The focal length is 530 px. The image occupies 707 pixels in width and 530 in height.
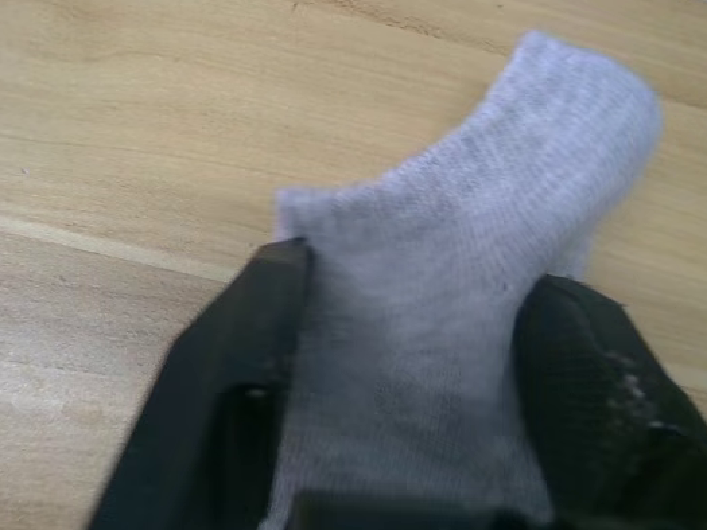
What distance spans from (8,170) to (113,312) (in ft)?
0.129

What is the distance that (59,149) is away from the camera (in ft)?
0.373

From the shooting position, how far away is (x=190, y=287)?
0.353 ft

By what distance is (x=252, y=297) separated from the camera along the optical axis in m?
0.074

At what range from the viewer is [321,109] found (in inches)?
4.71

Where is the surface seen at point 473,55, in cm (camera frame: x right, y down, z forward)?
(2.9, -5.1, 12.5)

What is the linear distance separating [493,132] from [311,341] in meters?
0.048

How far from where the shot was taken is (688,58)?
13.1 centimetres

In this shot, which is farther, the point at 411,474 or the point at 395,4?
the point at 395,4

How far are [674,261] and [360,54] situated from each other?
0.284ft

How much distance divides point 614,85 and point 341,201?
5.3cm

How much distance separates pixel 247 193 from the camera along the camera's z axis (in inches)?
4.46

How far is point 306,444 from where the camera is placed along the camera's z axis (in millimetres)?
87

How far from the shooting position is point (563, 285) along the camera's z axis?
0.264ft

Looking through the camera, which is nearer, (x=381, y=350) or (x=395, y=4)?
(x=381, y=350)

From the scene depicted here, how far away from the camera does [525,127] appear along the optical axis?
92 mm

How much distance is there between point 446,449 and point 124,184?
8.3cm

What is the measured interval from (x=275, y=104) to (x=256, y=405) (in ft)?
0.256

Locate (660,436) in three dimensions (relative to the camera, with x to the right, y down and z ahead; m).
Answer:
(0.035, 0.020, 0.060)

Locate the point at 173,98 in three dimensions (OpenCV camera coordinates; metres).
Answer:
(-0.040, -0.037, 0.118)
